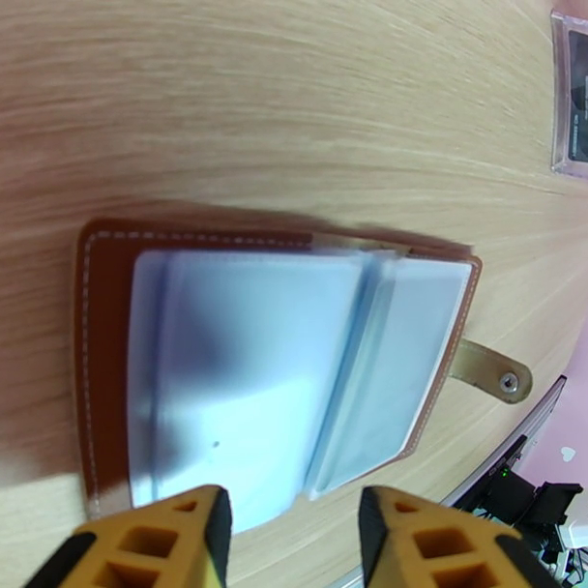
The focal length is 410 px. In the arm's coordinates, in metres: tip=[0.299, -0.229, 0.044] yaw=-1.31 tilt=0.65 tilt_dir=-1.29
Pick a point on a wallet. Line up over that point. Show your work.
Wallet: pixel (266, 364)
Where the gripper would land: (242, 445)
Error right in the picture ≈ 0.009 m
Error up in the picture ≈ 0.025 m
Picture right, in the arm's axes = (cos(yaw), sin(yaw)) = (cos(-1.31), sin(-1.31)) = (0.258, -0.966)
Picture up, in the arm's axes = (-sin(yaw), cos(yaw)) = (0.966, 0.258)
Move = error right · picture right + error up · picture up = 0.009 · (0.258, -0.966) + 0.025 · (0.966, 0.258) = (0.026, -0.002) m
New position = tip + move = (0.299, -0.229) + (0.026, -0.002) = (0.325, -0.231) m
Distance to move = √(0.026² + (-0.002)²) = 0.026 m
Lined up before the move (within 0.02 m)? 0.026 ≥ 0.02, so no
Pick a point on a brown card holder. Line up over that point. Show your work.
Brown card holder: pixel (110, 244)
Where the gripper would land: (242, 445)
Error right in the picture ≈ -0.023 m
Error up in the picture ≈ 0.062 m
Picture right, in the arm's axes = (cos(yaw), sin(yaw)) = (cos(-1.31), sin(-1.31)) = (0.258, -0.966)
Picture up, in the arm's axes = (-sin(yaw), cos(yaw)) = (0.966, 0.258)
Move = error right · picture right + error up · picture up = -0.023 · (0.258, -0.966) + 0.062 · (0.966, 0.258) = (0.054, 0.038) m
New position = tip + move = (0.299, -0.229) + (0.054, 0.038) = (0.353, -0.191) m
Distance to move = √(0.054² + 0.038²) = 0.066 m
Lined up before the move (within 0.02 m)? 0.066 ≥ 0.02, so no
